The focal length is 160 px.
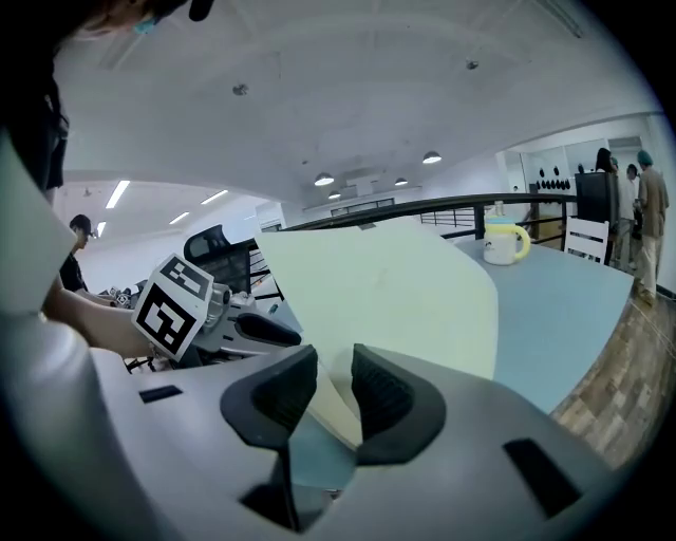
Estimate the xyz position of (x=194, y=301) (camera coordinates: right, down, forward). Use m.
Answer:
(-0.127, 0.031, 0.111)

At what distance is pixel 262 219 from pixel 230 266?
5096 millimetres

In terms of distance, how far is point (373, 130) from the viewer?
321.6 cm

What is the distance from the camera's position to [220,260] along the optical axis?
0.845 meters

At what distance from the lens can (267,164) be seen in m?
3.305

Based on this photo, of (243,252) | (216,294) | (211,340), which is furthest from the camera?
(243,252)

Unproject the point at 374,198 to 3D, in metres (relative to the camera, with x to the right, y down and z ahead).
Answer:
(1.570, -2.997, 6.565)

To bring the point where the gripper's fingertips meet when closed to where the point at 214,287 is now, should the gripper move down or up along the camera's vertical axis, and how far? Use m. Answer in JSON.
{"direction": "up", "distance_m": 0.028}

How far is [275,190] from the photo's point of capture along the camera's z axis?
4.259 metres

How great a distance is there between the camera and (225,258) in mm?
848

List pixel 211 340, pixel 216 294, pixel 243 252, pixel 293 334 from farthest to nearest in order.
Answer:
pixel 243 252
pixel 293 334
pixel 216 294
pixel 211 340

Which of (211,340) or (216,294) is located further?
(216,294)

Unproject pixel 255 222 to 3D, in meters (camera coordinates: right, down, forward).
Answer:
(-2.935, -1.559, 5.139)

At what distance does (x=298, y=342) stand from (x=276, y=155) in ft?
14.482

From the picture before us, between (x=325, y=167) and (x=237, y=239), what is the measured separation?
387.2cm

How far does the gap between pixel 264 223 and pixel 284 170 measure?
201.6 centimetres

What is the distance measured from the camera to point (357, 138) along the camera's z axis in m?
3.490

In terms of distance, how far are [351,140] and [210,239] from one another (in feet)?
13.972

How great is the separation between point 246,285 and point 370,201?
677.7cm

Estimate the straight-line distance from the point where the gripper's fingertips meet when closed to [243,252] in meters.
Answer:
0.950

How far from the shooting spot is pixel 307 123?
2.592 metres

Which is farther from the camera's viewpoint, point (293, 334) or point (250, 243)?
point (250, 243)

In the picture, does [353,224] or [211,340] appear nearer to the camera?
[211,340]

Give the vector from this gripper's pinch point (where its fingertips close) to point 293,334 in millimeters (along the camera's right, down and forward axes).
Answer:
(-59, 46, 112)

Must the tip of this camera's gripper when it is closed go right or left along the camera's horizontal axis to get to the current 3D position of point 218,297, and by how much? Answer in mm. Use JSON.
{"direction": "left", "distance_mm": 132}

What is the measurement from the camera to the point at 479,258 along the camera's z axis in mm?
516

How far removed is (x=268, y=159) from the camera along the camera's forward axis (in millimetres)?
3222
